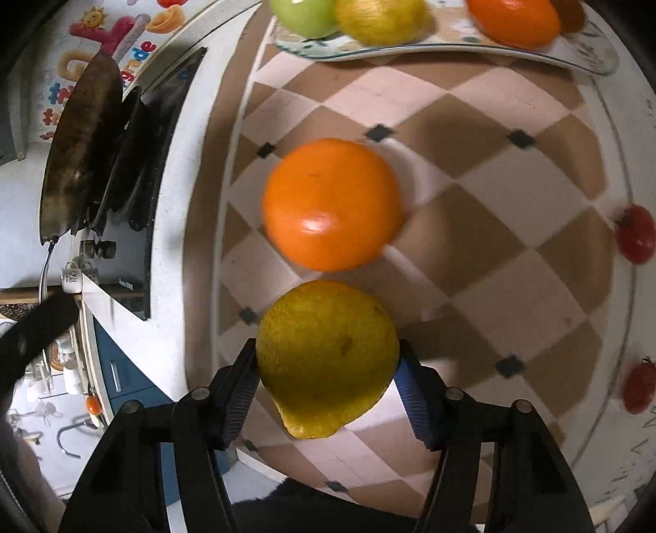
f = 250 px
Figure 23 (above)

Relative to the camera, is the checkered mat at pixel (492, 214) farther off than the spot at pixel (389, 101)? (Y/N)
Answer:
N.
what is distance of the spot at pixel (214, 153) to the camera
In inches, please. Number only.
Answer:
7.5
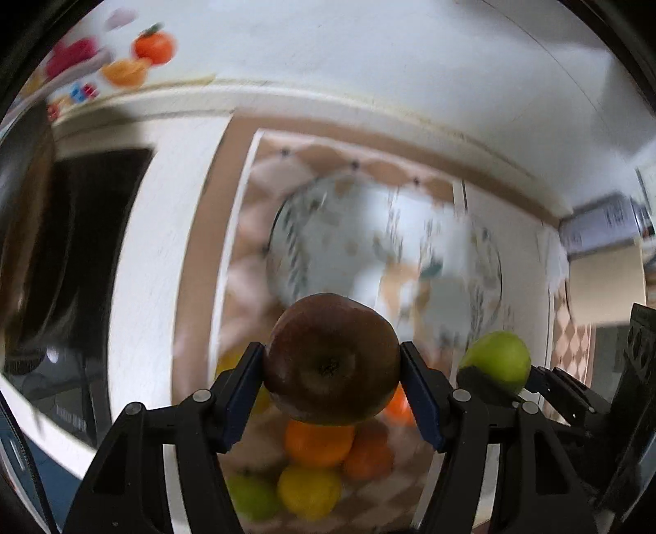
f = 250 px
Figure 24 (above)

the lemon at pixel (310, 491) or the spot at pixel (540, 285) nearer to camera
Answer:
lemon at pixel (310, 491)
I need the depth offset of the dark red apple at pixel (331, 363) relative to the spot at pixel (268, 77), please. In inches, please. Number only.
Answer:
-4.6
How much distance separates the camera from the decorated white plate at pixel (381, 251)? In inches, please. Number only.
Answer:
10.3
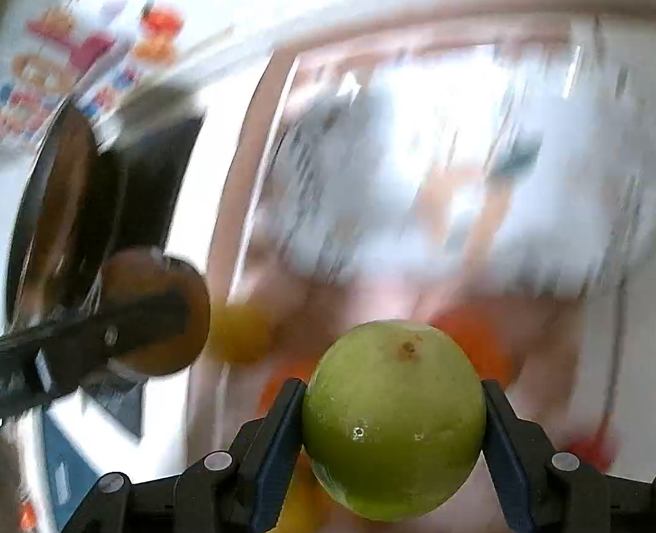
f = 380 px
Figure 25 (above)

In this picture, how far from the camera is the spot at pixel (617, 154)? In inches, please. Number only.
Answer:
6.8
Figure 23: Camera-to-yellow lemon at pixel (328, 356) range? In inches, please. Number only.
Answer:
3.4
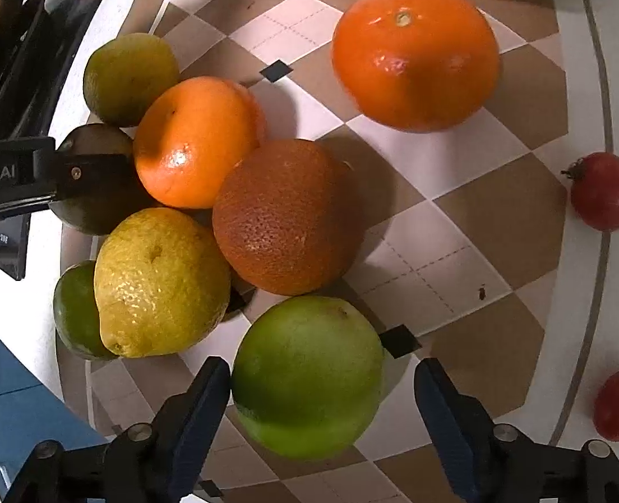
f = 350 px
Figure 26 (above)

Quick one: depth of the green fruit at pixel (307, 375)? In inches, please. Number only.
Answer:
3.7
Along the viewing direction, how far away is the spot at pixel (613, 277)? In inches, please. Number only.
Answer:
4.1
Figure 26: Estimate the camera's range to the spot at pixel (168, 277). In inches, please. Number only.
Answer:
4.7
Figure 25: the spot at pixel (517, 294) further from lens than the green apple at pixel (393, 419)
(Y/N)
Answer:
Y.
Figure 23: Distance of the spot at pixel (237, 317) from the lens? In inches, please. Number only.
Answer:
6.9
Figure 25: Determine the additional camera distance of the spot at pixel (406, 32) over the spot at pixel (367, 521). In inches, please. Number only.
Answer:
3.1
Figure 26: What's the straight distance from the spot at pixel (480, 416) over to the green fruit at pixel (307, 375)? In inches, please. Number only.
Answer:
1.9
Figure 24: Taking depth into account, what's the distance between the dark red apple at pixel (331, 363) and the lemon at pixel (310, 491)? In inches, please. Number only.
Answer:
7.1
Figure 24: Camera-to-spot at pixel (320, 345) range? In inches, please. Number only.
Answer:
3.9
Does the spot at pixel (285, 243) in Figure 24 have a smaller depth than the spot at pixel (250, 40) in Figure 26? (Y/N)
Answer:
N.
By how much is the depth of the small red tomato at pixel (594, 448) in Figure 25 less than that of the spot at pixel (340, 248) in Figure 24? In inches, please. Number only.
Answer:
3.8
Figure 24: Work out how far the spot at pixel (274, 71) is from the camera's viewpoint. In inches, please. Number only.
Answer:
8.0
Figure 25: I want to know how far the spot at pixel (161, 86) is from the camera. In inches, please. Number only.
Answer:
18.8
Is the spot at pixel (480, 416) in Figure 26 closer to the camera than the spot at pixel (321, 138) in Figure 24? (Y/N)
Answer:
Y.
